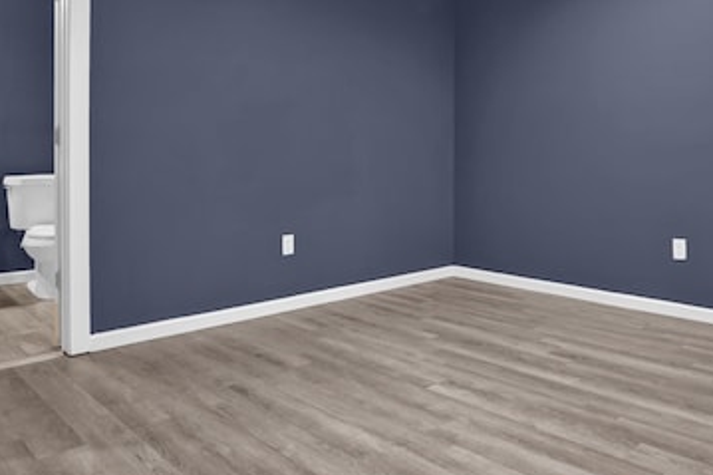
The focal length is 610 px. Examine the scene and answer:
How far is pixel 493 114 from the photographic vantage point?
445 centimetres

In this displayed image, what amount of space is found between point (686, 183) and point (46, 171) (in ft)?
15.1

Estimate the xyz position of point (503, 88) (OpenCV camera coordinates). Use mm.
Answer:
(1091, -1103, 4351)

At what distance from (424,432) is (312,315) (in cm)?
171

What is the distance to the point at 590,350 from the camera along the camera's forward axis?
295cm

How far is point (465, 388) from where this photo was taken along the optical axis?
2553 millimetres

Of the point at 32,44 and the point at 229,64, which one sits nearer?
the point at 229,64

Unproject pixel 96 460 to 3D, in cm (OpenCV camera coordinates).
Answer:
(-78, 67, 212)

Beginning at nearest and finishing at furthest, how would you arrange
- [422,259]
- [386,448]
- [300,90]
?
[386,448] < [300,90] < [422,259]

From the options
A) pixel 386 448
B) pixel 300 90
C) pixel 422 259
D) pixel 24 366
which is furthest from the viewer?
pixel 422 259

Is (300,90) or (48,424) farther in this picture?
(300,90)

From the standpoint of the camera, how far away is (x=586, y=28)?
3.77 meters

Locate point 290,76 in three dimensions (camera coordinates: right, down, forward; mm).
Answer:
(-394, -1005, 3806)

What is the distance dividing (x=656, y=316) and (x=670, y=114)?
1209 millimetres

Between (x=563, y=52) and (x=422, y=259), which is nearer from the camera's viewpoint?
(x=563, y=52)

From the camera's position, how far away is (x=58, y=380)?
2.85 meters

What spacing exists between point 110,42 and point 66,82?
0.95 ft

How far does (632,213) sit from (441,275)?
1612mm

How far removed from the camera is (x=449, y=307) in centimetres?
390

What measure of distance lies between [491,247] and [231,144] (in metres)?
2.08

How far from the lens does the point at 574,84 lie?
153 inches

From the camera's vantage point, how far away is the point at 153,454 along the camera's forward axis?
2.14m

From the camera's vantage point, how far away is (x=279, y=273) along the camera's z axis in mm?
3880
